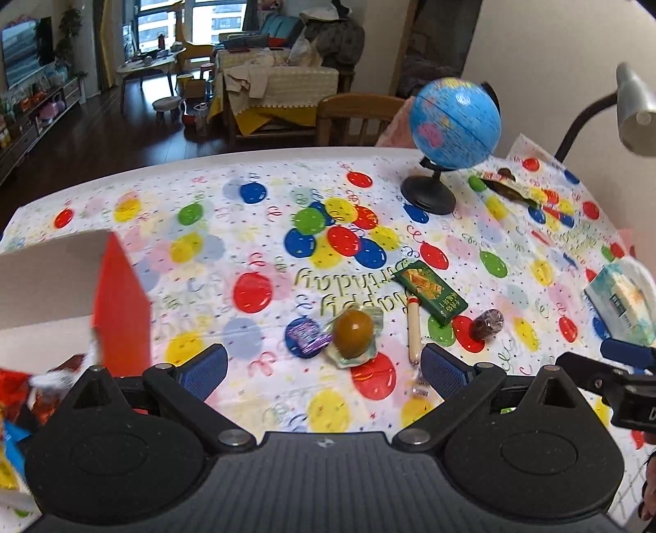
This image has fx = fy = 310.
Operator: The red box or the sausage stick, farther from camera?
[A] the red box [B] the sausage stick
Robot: B
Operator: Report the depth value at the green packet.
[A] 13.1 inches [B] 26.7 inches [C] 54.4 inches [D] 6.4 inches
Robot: A
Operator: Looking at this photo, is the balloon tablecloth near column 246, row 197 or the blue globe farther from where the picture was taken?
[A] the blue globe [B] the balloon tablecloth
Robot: B
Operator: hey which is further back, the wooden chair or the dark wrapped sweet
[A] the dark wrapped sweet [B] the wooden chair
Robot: B
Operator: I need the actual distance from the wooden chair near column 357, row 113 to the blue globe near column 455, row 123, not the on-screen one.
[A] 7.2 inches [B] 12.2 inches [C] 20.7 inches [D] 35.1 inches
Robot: C
